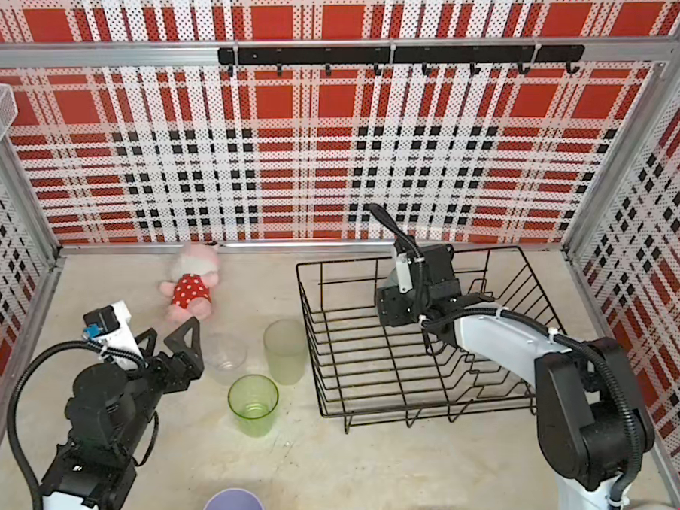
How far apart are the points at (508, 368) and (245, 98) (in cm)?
66.5
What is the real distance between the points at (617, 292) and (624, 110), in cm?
35.4
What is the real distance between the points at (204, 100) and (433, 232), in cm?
59.7
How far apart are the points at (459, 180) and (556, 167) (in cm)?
19.1
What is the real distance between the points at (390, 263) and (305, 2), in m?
0.441
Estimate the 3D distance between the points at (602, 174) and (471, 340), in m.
0.635
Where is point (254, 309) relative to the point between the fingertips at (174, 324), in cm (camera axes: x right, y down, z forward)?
9.2, -1.5, 34.7
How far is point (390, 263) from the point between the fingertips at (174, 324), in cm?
38.6
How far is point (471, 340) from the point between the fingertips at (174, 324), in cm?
40.5
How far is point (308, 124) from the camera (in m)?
1.052
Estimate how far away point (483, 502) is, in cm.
88.0
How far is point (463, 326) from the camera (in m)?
0.718
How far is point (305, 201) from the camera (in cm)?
121.4
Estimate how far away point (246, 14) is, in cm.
88.4
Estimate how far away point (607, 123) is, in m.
1.042
